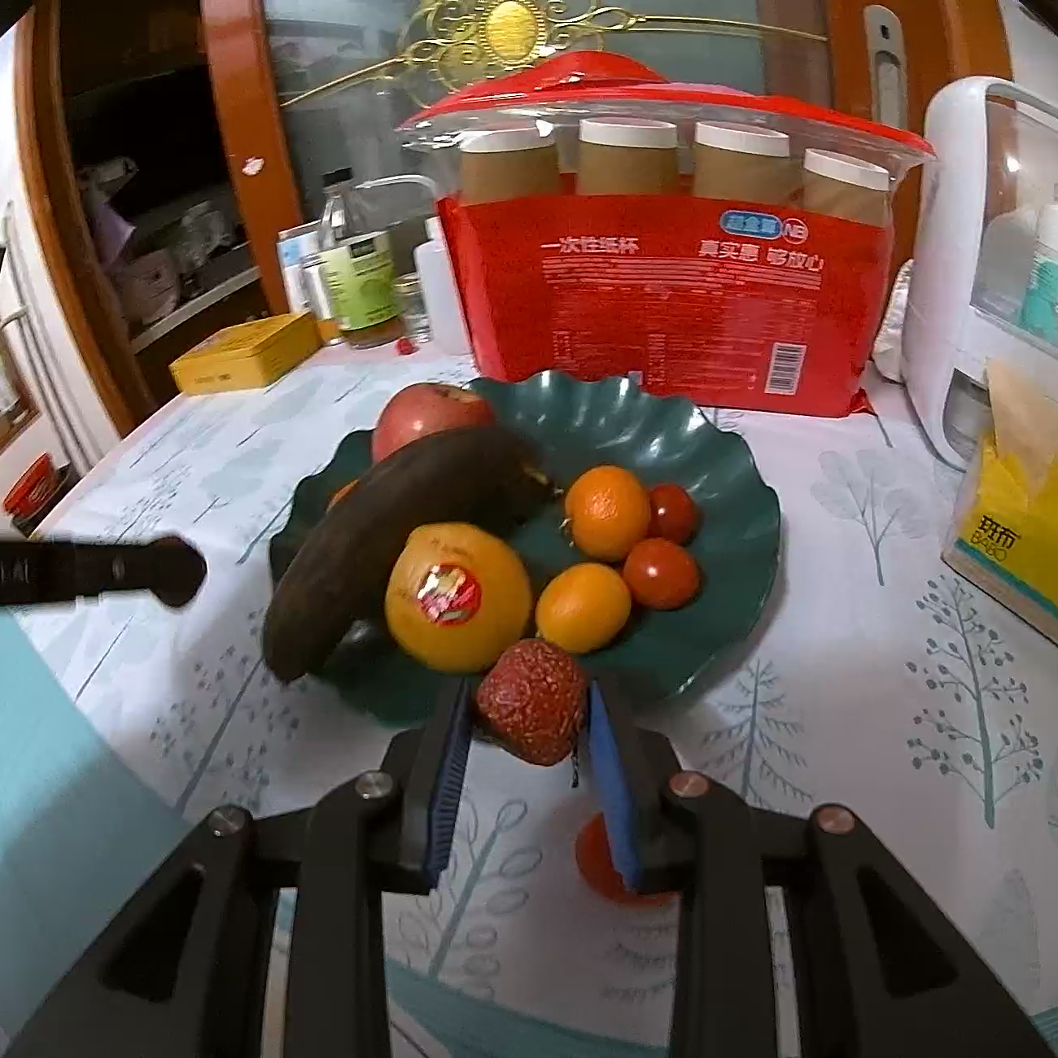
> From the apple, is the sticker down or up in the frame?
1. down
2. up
1
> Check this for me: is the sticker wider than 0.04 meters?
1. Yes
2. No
2
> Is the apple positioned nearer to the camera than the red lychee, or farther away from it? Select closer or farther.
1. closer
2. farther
2
